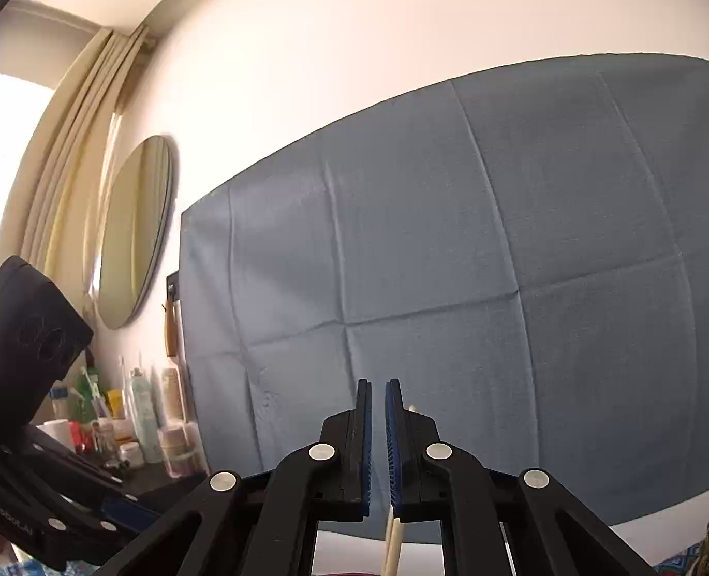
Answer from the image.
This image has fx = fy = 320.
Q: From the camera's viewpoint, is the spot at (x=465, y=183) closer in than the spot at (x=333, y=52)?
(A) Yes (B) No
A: A
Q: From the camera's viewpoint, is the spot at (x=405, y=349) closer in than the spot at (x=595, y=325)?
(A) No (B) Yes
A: A
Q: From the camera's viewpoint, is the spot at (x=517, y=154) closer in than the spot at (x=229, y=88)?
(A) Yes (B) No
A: A
